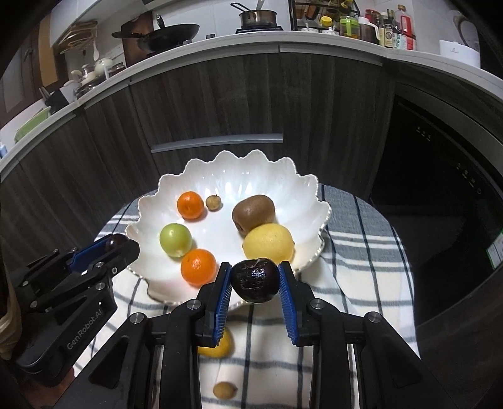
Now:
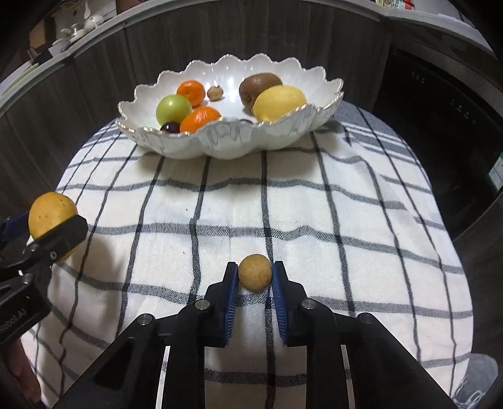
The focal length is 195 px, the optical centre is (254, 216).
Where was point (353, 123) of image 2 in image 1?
[345, 230]
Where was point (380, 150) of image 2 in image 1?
[366, 266]
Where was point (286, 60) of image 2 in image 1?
[282, 160]
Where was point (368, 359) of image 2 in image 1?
on the gripper
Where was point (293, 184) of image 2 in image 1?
[272, 322]
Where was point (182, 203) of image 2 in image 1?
hidden
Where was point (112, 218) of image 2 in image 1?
hidden
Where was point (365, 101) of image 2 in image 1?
[371, 156]
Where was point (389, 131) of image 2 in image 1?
[383, 228]
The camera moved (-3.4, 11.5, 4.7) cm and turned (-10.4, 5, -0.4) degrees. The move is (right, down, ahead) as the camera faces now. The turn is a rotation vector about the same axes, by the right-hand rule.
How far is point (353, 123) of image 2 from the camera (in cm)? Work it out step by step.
Match in image 1: (345, 230)
Lens distortion: too large to triangulate
Depth ~ 24.8 cm
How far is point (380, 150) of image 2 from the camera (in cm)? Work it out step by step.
Match in image 1: (366, 266)
Lens distortion: too large to triangulate
Depth ~ 21.2 cm
